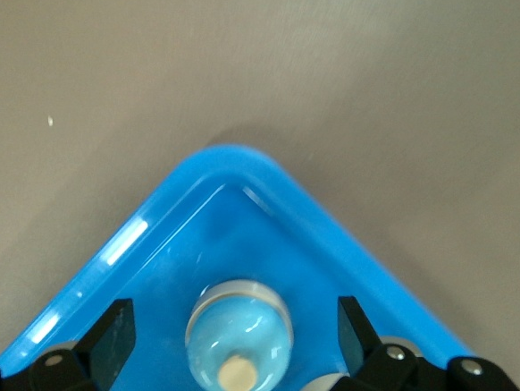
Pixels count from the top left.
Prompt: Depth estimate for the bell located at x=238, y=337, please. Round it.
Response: 7 inches.

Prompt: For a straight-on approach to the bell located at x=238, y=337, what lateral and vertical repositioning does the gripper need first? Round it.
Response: Right 0 inches, then down 1 inch.

